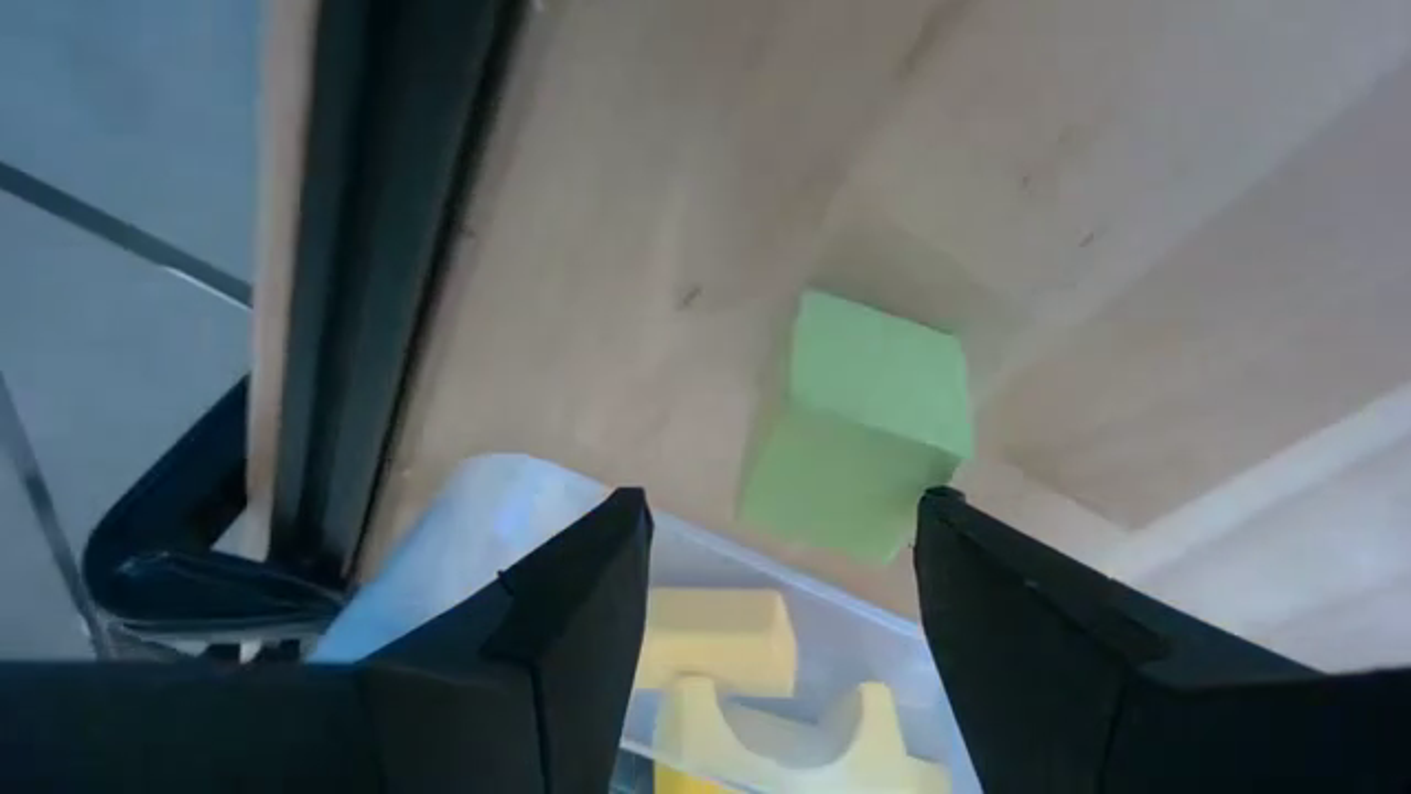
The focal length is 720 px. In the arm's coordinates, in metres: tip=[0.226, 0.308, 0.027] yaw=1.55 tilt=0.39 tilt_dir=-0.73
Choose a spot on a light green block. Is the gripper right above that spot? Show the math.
Light green block: pixel (860, 422)
Spot straight below the gripper: (787, 493)
Offset right in the picture ≈ 0.010 m
Offset up in the picture ≈ 0.016 m
Picture right, in the arm's axes = (cos(yaw), sin(yaw)) = (cos(1.55), sin(1.55)) = (0.021, 1.000)
Picture up, in the arm's axes = (-sin(yaw), cos(yaw)) = (-1.000, 0.021)
Move = offset right × picture right + offset up × picture up = 0.010 × (0.021, 1.000) + 0.016 × (-1.000, 0.021) = (-0.016, 0.010) m
New position = tip + move = (0.226, 0.308) + (-0.016, 0.010) = (0.210, 0.318) m
Distance to move = √((-0.016)² + 0.010²) = 0.019 m
Lined up (within 0.02 m)? 0.019 < 0.02, so yes
